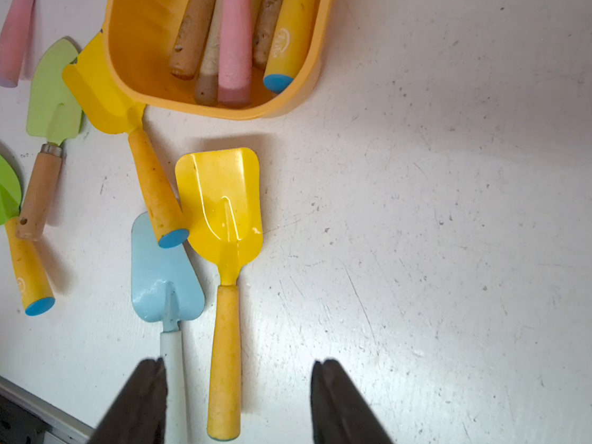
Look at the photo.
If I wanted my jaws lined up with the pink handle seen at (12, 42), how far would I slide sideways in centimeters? The off-center distance of the pink handle seen at (12, 42) from the gripper centerline is 24.1 cm to the left.
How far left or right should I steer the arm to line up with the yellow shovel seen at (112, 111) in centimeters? The off-center distance of the yellow shovel seen at (112, 111) from the gripper centerline is 13.1 cm to the left.
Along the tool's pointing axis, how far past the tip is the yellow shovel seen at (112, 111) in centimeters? The axial distance from the jaws to the yellow shovel seen at (112, 111) is 26.7 cm.
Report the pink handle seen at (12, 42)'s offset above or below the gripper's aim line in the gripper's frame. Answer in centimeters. For the arm to point straight at the pink handle seen at (12, 42), its up/down shift in the gripper's own frame is 4.1 cm up.
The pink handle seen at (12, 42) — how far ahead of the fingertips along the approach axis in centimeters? The approach depth from the fingertips to the pink handle seen at (12, 42) is about 31.8 cm.
